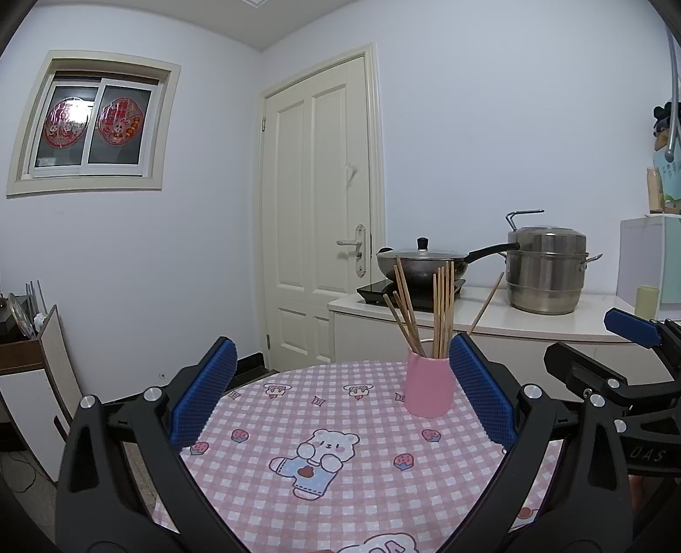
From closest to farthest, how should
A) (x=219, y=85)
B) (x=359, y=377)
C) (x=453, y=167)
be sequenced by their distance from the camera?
(x=359, y=377) → (x=453, y=167) → (x=219, y=85)

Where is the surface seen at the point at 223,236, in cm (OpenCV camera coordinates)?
(-75.3, -25.2, 160.0)

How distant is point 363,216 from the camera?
1272 millimetres

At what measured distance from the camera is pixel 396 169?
3.740 ft

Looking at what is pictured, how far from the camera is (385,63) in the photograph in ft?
3.47

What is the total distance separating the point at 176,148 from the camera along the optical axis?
4.090ft

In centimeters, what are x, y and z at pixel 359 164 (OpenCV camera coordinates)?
(9.3, -55.3, 124.1)

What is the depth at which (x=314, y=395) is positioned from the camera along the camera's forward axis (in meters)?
0.45

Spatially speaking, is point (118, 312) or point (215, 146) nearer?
point (118, 312)

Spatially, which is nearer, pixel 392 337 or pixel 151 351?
pixel 392 337

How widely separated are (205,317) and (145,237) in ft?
2.06

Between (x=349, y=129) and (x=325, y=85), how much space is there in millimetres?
390

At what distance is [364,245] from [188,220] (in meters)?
1.04

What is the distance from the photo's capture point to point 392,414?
0.38m

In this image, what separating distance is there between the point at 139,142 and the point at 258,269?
3.870 ft

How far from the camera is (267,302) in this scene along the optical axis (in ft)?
5.86

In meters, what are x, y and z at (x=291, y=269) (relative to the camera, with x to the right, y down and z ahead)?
(-0.298, -0.044, 1.613)

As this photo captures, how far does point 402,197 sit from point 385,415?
0.98 m

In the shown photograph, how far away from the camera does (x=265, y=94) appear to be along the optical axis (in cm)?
155.5

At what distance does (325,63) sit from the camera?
124.5 cm

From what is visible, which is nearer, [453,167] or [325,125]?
[453,167]

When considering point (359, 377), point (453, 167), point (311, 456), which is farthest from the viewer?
point (453, 167)

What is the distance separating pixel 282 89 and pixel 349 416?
1891mm
